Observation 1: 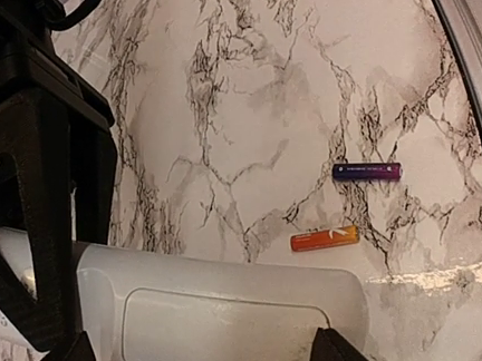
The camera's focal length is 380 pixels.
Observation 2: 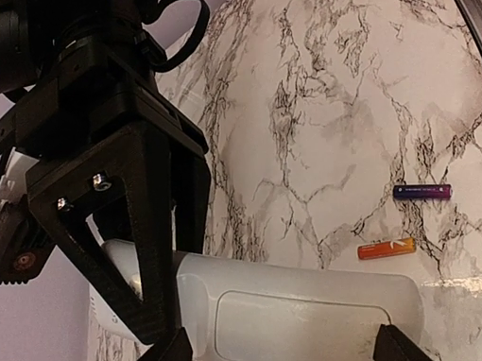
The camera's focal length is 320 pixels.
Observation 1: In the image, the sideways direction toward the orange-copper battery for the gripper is right.
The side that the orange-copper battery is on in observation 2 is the right.
